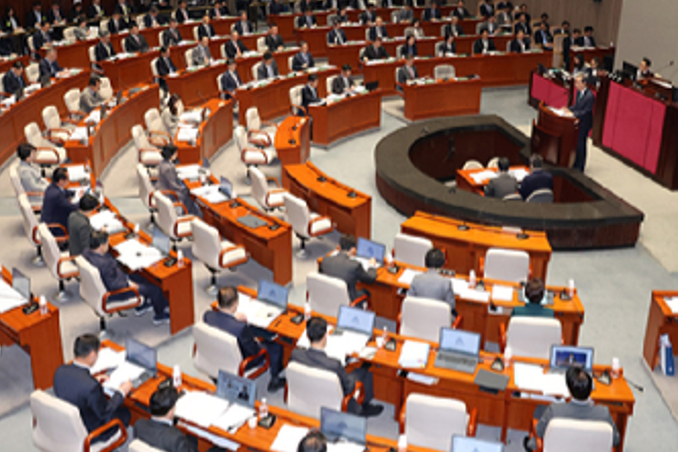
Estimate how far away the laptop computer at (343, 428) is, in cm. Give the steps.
Edge pixels: (320, 426), (366, 426)
Actual size ≈ 33.5 cm
Apparent size = 366 - 320 = 46 px
Focal length ≈ 790 px
Depth = focal length * actual size / apparent size = 790 * 33.5 / 46 = 575.3 cm
